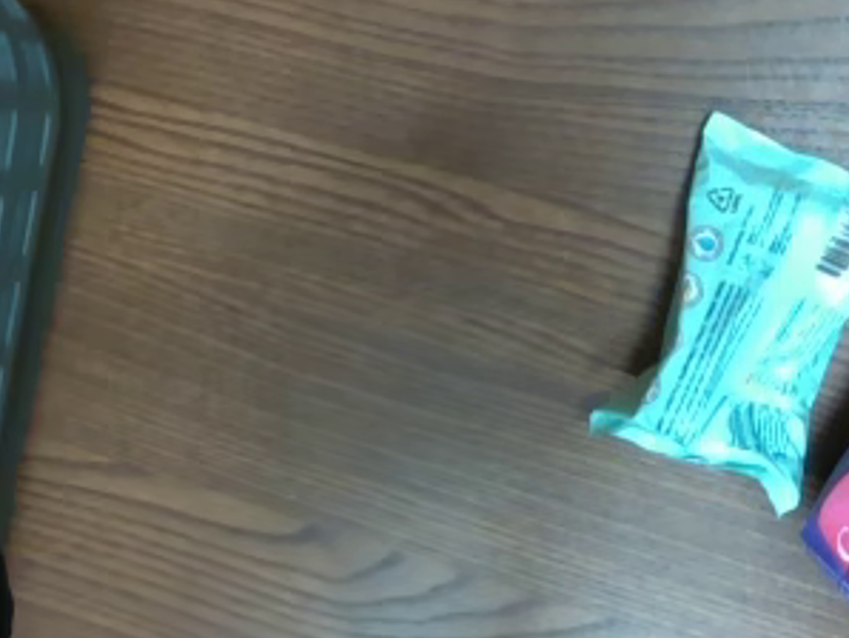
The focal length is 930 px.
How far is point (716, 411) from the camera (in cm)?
32.9
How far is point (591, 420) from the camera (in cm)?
35.5
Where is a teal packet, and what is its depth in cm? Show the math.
Pixel: (799, 237)
Edge pixels: (691, 459), (825, 160)
Size in the image = √((825 - 691)² + (459 - 160)²) = 328 px
Physical size ≈ 12.1 cm
Distance = focal length · physical size / size in the image = 930 · 12.1 / 328 = 34.3 cm
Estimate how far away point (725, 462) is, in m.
0.331
